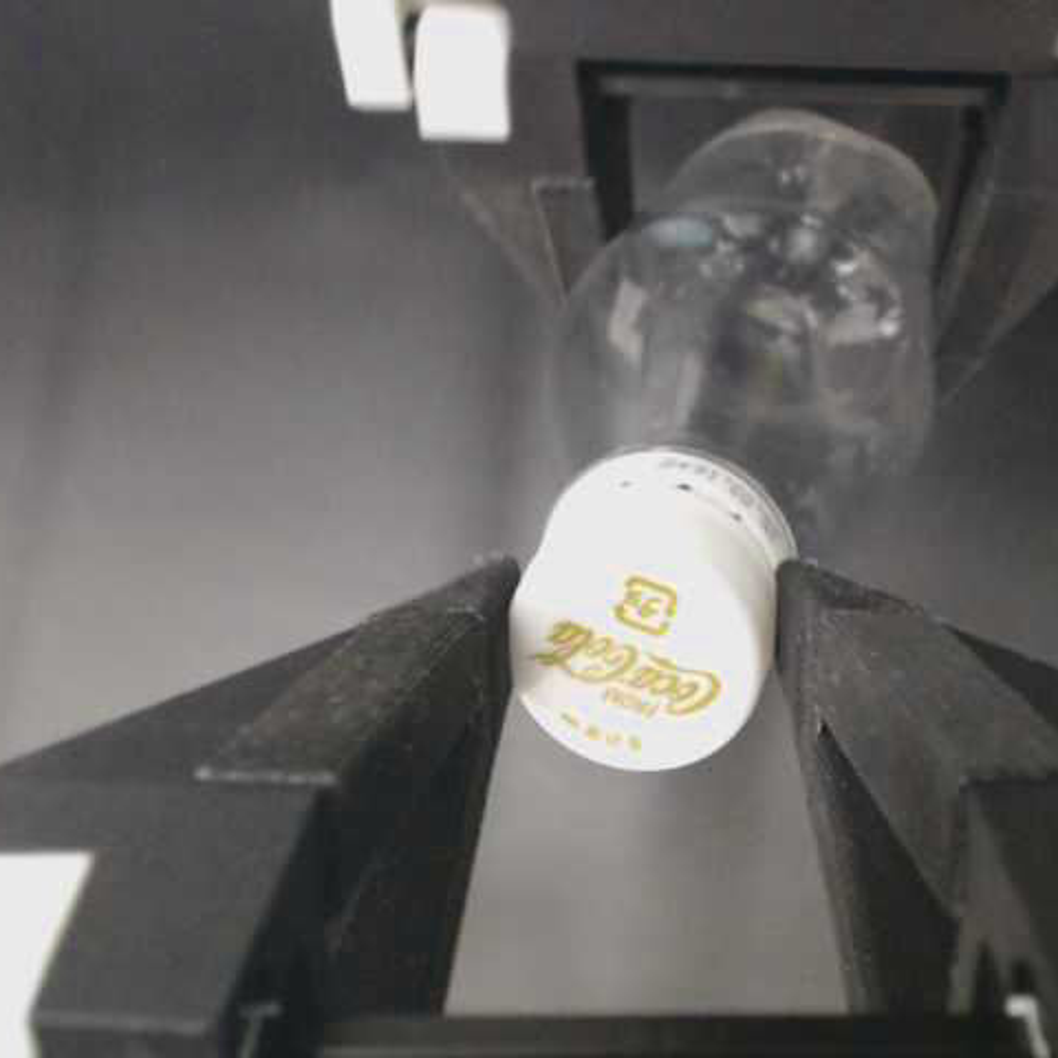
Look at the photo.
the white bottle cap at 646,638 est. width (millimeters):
27
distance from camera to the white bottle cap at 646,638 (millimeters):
151
